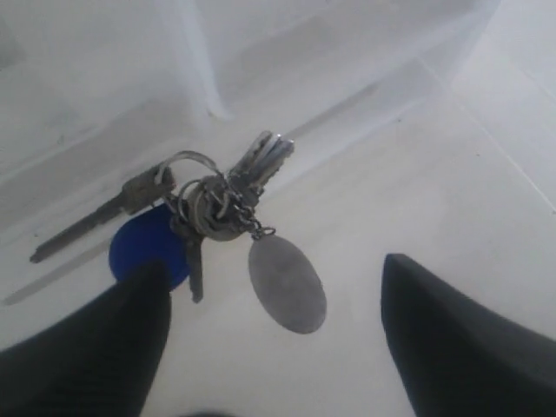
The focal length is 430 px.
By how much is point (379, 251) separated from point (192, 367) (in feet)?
0.405

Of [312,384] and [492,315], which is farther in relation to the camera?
[312,384]

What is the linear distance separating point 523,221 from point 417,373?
0.667 ft

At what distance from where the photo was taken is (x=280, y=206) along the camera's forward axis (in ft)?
0.871

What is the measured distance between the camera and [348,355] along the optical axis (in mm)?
233

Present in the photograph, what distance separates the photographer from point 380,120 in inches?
11.05

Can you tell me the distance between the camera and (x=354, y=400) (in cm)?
22.5

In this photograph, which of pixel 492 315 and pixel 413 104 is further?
pixel 413 104

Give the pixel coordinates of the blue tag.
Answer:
[143, 252]

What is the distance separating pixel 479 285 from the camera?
24.4 cm

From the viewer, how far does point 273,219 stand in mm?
262

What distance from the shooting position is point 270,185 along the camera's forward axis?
0.270 m

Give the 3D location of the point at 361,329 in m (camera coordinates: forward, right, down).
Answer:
(0.238, 0.047, 0.078)

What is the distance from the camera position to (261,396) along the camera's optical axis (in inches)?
8.95

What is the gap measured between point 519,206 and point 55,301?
0.278 metres

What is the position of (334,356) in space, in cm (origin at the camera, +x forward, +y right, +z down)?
(23.3, 3.2, 9.1)

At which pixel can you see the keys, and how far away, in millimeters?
(217, 208), 165 millimeters

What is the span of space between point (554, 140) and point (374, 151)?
0.371 ft
